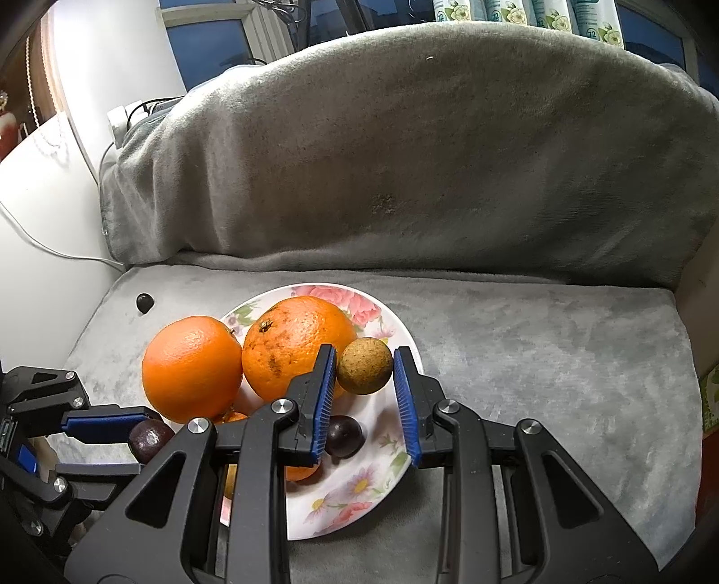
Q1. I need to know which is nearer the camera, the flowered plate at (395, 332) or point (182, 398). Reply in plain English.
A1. Point (182, 398) is closest.

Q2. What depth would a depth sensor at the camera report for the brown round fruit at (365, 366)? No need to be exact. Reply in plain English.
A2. 115mm from the camera.

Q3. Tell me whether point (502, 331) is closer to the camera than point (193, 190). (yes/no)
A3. yes

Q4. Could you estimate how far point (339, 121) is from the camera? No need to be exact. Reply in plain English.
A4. The depth is 162mm.

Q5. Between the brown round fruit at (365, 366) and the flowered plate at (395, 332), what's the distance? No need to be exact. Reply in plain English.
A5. Roughly 54mm.

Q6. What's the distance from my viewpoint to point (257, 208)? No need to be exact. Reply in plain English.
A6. Somewhere near 237mm.

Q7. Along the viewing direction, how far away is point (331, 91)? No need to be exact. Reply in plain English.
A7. Approximately 147mm.

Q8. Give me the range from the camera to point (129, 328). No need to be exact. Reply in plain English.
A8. Its depth is about 283mm.

